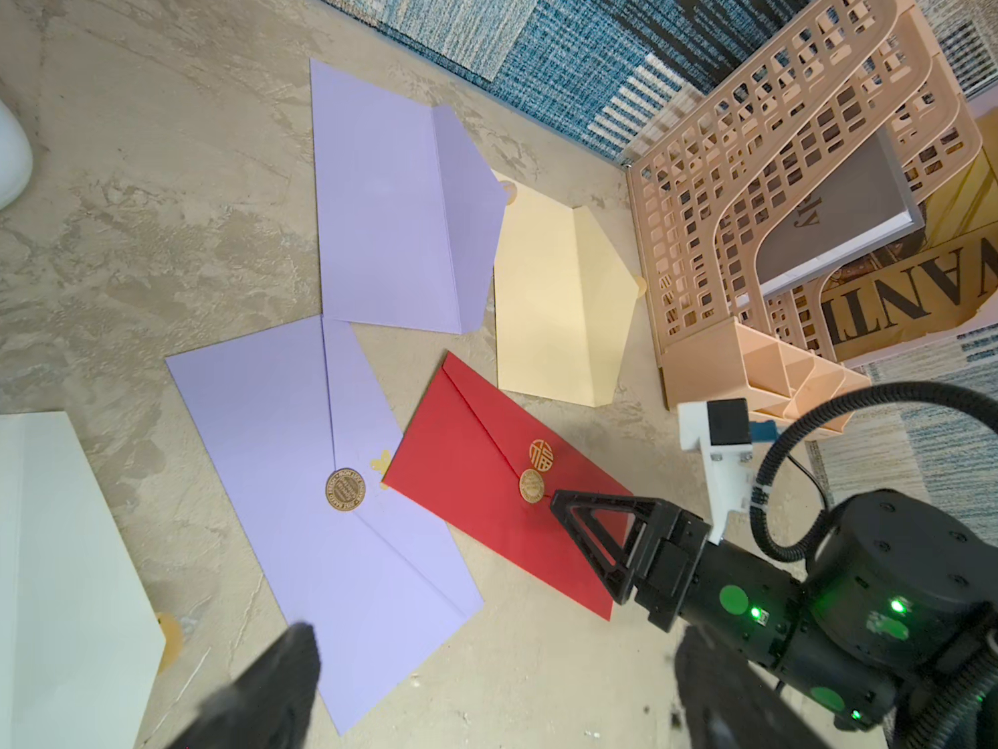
For the fingers to line up with the purple envelope near [314, 486], the hand should shift 115 mm to the left.
Depth-wise, along the approach, the purple envelope near [314, 486] lies in front of the fingers by 156 mm.
